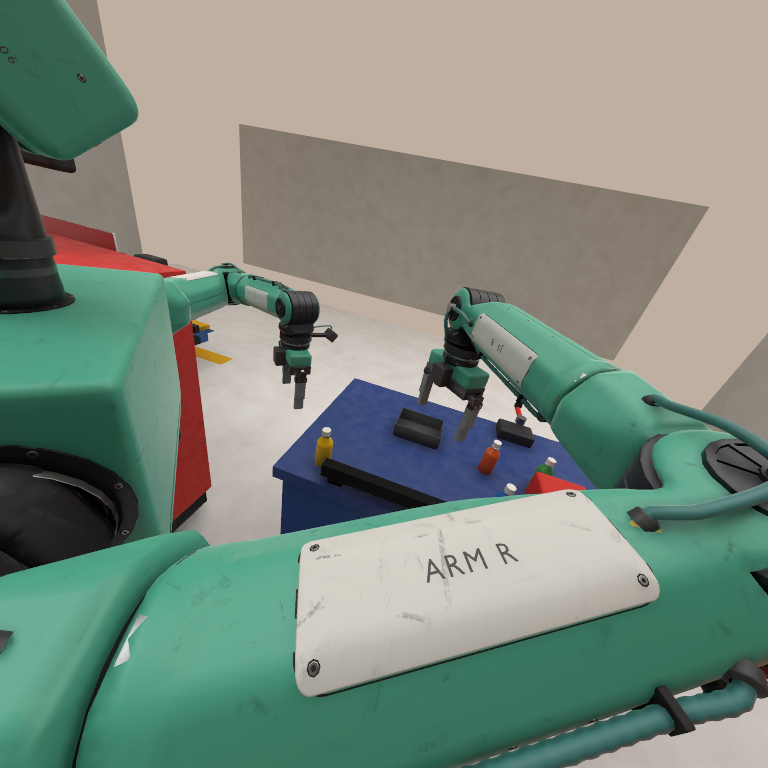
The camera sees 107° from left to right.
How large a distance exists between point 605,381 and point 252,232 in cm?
903.3

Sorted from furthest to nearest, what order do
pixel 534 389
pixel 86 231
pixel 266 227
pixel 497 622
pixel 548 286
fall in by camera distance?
pixel 266 227, pixel 548 286, pixel 86 231, pixel 534 389, pixel 497 622

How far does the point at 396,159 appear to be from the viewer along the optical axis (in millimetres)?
5995

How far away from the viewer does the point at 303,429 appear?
2307 mm

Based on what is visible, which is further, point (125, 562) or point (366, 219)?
point (366, 219)

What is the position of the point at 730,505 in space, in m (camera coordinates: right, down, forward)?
(0.145, 0.051, 0.120)

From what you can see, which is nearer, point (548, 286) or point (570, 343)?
point (570, 343)

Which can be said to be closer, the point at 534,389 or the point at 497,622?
the point at 497,622

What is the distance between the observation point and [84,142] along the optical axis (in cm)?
18.2

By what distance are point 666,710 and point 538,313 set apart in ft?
24.24

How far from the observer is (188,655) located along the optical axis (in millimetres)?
95

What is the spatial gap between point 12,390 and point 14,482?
2.03 inches

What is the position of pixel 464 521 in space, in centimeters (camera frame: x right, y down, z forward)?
(3.7, 6.3, 13.0)

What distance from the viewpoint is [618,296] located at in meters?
5.91

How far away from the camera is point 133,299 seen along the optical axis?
0.30m

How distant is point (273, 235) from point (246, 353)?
5535 millimetres

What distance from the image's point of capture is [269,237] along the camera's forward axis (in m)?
7.42

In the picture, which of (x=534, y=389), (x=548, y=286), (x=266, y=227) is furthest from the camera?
(x=266, y=227)

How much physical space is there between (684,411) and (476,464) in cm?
82.2

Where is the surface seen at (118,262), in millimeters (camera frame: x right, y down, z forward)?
(-877, -401, 944)

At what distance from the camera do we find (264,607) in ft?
0.35

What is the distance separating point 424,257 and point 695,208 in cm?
486.0

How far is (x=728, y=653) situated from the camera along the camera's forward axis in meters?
0.11
